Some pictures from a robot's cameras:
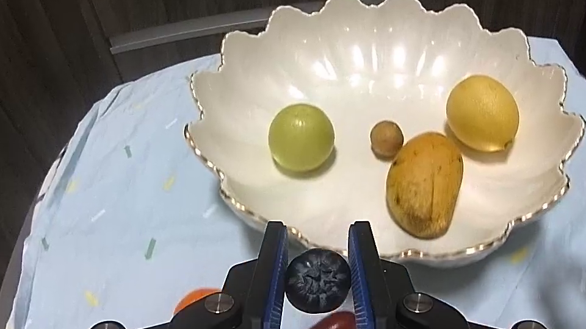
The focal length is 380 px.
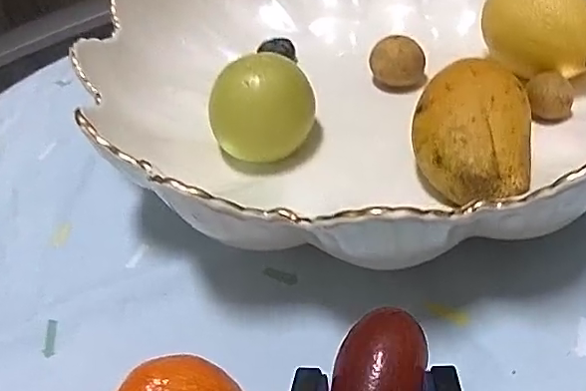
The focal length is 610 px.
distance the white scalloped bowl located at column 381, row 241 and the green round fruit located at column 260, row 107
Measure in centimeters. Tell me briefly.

Close to 10.3 cm.

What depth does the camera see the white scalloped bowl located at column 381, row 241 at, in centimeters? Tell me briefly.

17.5 cm.

